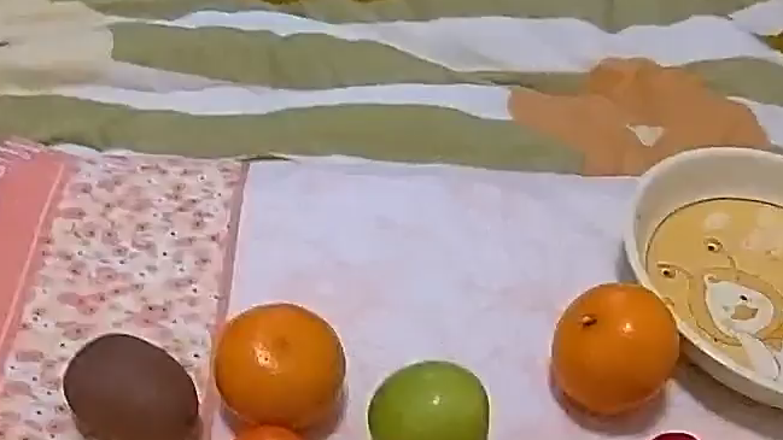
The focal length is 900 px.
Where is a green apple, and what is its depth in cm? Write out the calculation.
Pixel: (431, 410)
Endpoints: (368, 423), (489, 423)
Size in the image = 489 - 368 = 121 px
Actual size ≈ 5.0 cm
Distance from the camera = focal length · actual size / size in the image = 900 · 5.0 / 121 = 37.2 cm
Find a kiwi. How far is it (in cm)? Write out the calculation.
Pixel: (129, 394)
Endpoints: (68, 365), (198, 430)
Size in the image = √((198 - 68)² + (430 - 365)²) = 145 px
Actual size ≈ 6.5 cm
Distance from the camera = focal length · actual size / size in the image = 900 · 6.5 / 145 = 40.3 cm
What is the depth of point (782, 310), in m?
0.453
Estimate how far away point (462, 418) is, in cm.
36.1
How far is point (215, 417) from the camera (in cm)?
41.1
